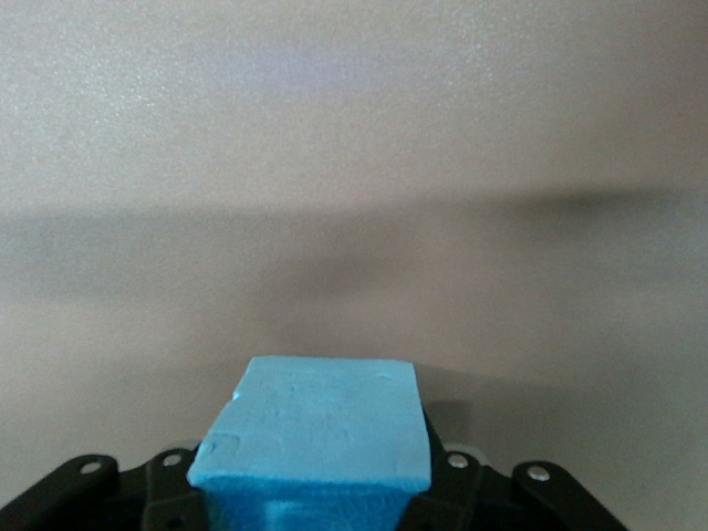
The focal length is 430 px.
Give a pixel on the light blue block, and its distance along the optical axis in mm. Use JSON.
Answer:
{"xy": [315, 437], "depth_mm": 109}

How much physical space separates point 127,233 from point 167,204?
0.058 feet

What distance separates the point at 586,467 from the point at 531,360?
51 millimetres

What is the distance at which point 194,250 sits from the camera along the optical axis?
0.14 m

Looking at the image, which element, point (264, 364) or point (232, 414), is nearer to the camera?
point (232, 414)

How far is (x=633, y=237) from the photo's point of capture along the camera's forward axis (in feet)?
0.45

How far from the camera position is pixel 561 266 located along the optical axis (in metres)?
0.14

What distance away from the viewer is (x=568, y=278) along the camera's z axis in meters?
0.14

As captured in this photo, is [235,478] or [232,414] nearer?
[235,478]

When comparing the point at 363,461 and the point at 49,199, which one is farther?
the point at 49,199

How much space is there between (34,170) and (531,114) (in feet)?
0.51

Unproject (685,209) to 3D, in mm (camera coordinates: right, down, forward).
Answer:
(103, -19, 134)

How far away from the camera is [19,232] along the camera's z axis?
0.14m

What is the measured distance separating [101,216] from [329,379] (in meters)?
0.09

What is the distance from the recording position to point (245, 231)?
0.454 feet

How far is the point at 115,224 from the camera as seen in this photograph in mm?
139

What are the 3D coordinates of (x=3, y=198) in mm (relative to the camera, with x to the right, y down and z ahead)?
(-115, -23, 138)

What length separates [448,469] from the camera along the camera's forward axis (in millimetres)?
108
